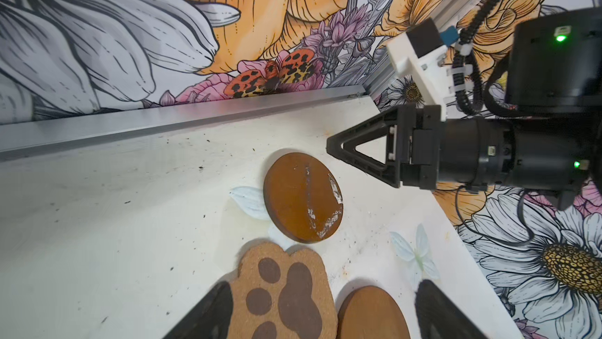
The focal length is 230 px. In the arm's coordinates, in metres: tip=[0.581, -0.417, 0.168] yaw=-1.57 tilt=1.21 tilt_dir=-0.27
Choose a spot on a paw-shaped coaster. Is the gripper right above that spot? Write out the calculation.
Paw-shaped coaster: at (284, 314)
Spot straight below the gripper: (216, 329)
Error right in the image ≈ 0.056 m
Error up in the image ≈ 0.012 m
Image right, in the arm's axes = (cos(yaw), sin(yaw)) = (cos(-1.57), sin(-1.57)) = (0.001, -1.000)
Image up, in the arm's axes = (-sin(yaw), cos(yaw)) = (1.000, 0.001)
Move = error right × image right + error up × image up = 0.056 × (0.001, -1.000) + 0.012 × (1.000, 0.001) = (0.012, -0.056) m
Target = tip + move = (0.581, -0.417) + (0.012, -0.056) = (0.593, -0.473) m
Distance to move = √(0.012² + (-0.056)²) = 0.057 m
Lined up (within 0.02 m)? 0.057 ≥ 0.02, so no
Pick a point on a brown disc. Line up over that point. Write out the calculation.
Brown disc: at (303, 193)
Spot straight below the gripper: (216, 329)
Error right in the image ≈ 0.063 m
Error up in the image ≈ 0.132 m
Image right, in the arm's axes = (cos(yaw), sin(yaw)) = (cos(-1.57), sin(-1.57)) = (0.001, -1.000)
Image up, in the arm's axes = (-sin(yaw), cos(yaw)) = (1.000, 0.001)
Move = error right × image right + error up × image up = 0.063 × (0.001, -1.000) + 0.132 × (1.000, 0.001) = (0.132, -0.063) m
Target = tip + move = (0.581, -0.417) + (0.132, -0.063) = (0.713, -0.480) m
Distance to move = √(0.132² + (-0.063)²) = 0.146 m
Lined up already (within 0.02 m)? 0.146 ≥ 0.02, so no
